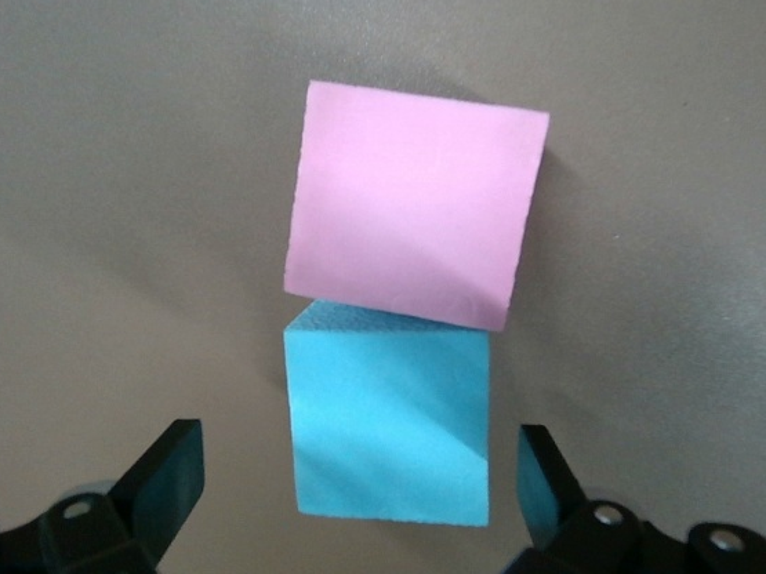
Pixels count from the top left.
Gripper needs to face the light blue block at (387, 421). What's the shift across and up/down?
Right by 0.3 inches, up by 0.5 inches.
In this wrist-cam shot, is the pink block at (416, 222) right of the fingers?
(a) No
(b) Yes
b
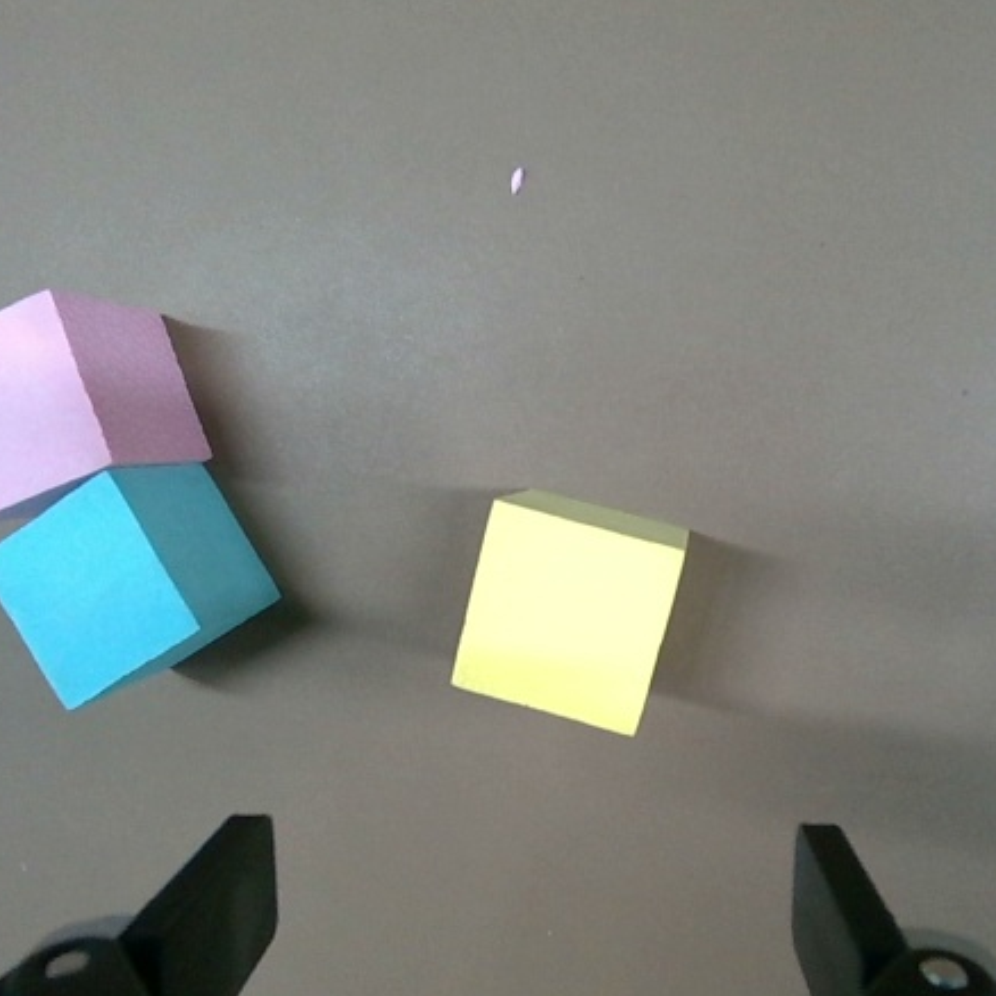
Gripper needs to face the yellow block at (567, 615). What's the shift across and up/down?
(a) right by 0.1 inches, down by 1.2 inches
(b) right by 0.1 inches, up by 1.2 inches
b
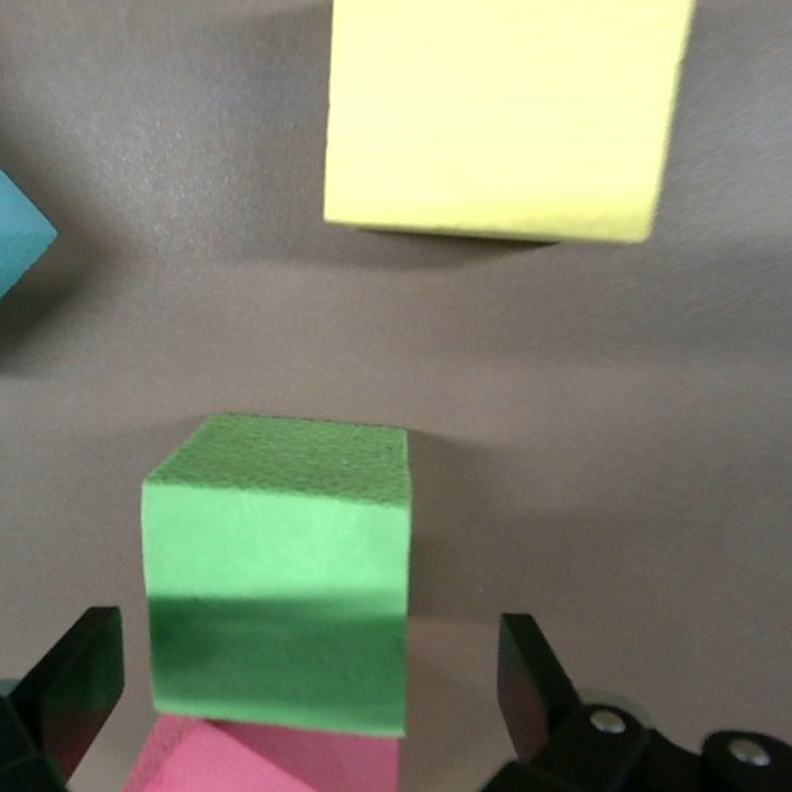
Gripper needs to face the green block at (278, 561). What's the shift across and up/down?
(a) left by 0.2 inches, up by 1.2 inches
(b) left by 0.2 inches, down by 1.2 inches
a
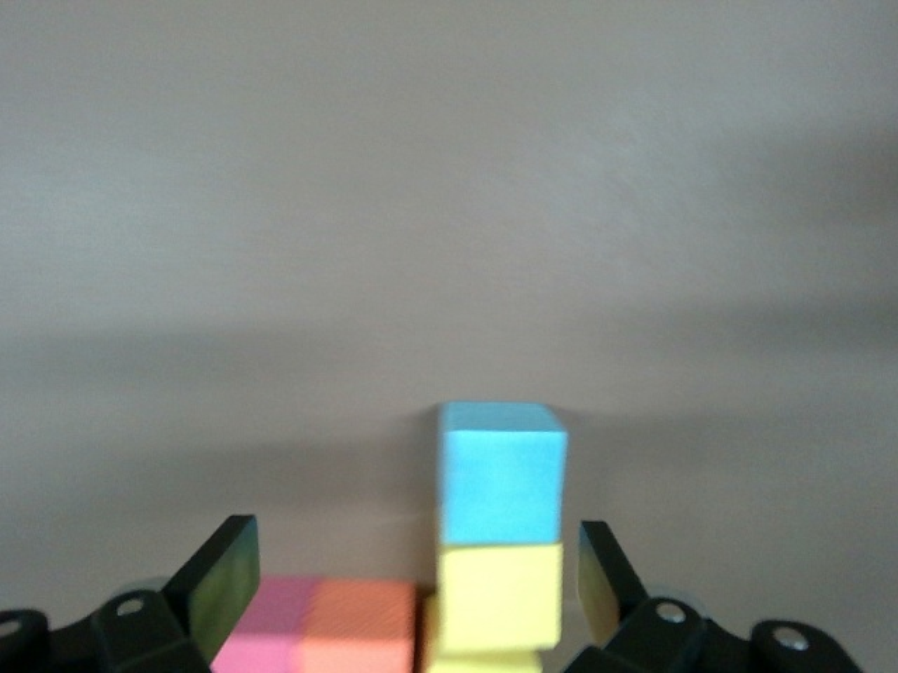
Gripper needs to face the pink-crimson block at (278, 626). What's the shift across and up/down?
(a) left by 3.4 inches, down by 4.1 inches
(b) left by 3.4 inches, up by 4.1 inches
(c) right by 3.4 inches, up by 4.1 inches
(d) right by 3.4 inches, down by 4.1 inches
a
